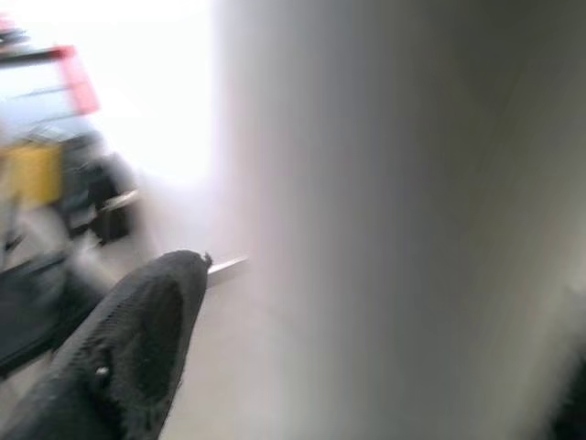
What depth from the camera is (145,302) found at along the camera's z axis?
0.234 feet

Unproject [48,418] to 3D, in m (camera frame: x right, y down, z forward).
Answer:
(-0.044, 0.036, 0.066)

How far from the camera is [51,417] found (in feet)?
0.215

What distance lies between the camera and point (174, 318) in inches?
2.83

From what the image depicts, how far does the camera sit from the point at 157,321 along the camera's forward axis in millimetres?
71

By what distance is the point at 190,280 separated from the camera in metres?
0.082

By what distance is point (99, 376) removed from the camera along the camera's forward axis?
2.51 inches

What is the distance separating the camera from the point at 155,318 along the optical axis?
71 mm

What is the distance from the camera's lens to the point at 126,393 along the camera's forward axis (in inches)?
2.53
